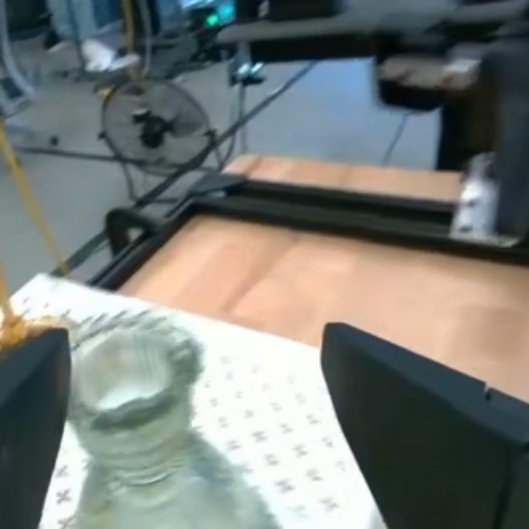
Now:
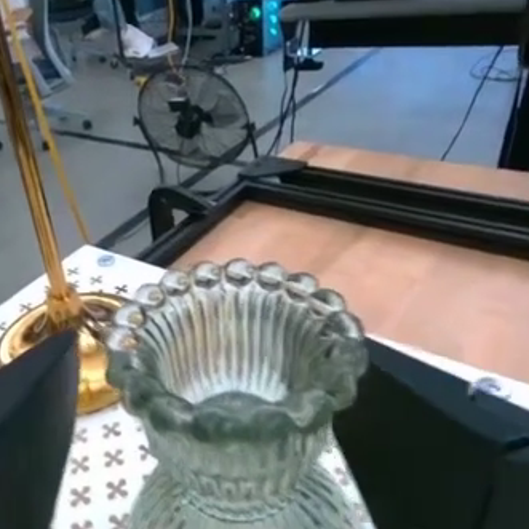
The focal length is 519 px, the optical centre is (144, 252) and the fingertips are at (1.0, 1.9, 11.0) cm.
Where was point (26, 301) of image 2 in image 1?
out of view
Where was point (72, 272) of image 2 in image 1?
[25, 301]
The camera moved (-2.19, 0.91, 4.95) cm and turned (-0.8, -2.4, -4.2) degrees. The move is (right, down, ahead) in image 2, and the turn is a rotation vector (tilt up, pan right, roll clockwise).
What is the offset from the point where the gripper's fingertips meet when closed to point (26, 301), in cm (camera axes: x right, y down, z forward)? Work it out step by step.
In image 1: out of view, so can't triangulate
Estimated depth: about 24.2 cm
Right of the camera = (x - centre x) * depth / focal length = (26 - 144) * 24.2 / 519 = -5.5 cm
Down from the camera = (y - centre y) * depth / focal length = (301 - 252) * 24.2 / 519 = 2.3 cm
From the fingertips = (right, down, depth) - fingertips = (-5.5, 2.3, 24.2) - (1.0, 1.9, 11.0) = (-6.5, 0.4, 13.2) cm
Between the fingers? no
